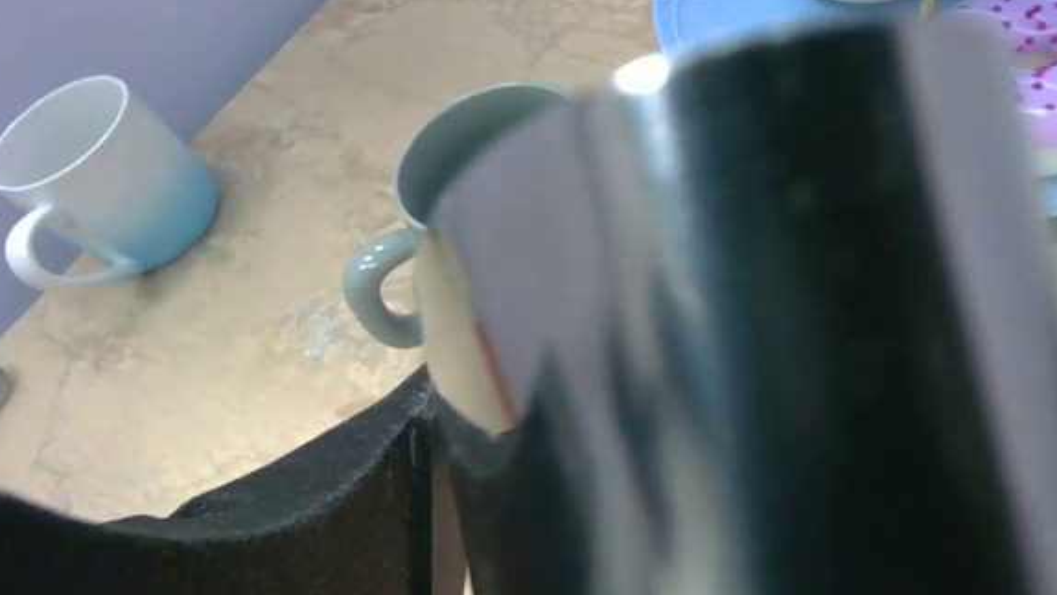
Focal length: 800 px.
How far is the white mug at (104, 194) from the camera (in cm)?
46.9
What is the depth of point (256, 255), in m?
0.47
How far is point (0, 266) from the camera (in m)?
0.52
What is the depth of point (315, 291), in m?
0.44
